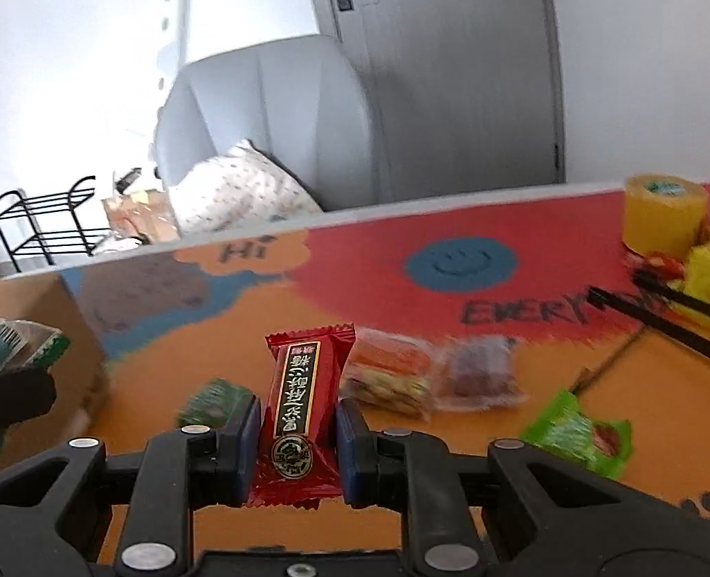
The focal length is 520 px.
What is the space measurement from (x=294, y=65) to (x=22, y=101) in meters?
1.691

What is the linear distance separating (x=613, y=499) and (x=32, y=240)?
108.09 inches

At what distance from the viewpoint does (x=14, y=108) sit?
6.311 ft

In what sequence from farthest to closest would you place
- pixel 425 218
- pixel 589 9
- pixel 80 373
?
pixel 589 9 → pixel 425 218 → pixel 80 373

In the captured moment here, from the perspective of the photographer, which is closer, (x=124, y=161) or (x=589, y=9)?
(x=589, y=9)

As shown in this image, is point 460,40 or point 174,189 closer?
point 174,189

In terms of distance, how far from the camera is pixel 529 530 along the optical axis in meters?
0.067

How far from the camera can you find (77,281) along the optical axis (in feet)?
1.800

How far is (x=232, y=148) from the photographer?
1.084 m

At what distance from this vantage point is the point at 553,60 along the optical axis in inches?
68.59

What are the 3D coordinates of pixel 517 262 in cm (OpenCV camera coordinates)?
(14.0, -2.2, 42.7)

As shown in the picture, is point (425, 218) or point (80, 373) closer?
point (80, 373)

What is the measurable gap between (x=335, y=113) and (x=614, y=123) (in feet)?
2.976

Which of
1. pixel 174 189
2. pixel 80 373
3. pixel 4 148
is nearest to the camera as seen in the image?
pixel 80 373

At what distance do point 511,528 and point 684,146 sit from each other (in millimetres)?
1193

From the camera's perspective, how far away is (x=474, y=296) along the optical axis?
398 millimetres

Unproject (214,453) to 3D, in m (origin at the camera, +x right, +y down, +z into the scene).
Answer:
(-0.028, 0.033, 0.097)

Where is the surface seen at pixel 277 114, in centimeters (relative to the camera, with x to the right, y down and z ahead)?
(-16.3, -37.8, 107.3)

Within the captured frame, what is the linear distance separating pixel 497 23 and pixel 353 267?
1659mm

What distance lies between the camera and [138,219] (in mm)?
1845

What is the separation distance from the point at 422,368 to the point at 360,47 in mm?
1746

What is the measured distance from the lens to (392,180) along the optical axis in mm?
2069

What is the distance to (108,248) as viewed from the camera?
6.157 ft
